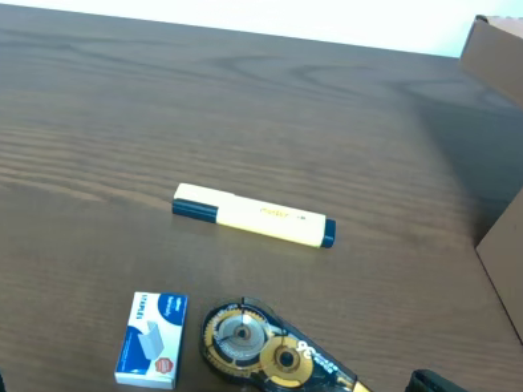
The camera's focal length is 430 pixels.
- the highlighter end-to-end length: 12 centimeters
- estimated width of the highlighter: 2 centimeters
